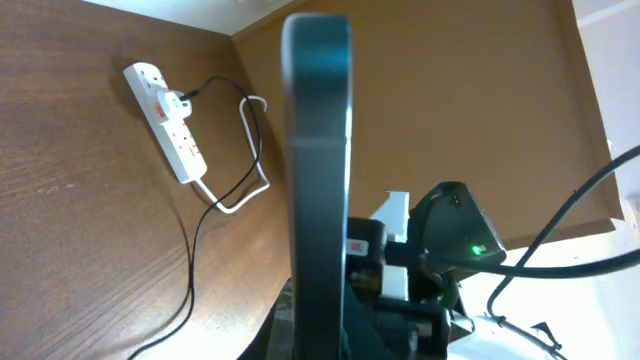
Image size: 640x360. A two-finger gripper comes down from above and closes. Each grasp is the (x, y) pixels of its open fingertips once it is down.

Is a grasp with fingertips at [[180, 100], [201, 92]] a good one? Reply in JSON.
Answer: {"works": true}

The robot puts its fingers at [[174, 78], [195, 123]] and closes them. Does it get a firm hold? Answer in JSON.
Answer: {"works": true}

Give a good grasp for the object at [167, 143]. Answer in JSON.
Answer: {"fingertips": [[177, 76], [200, 126]]}

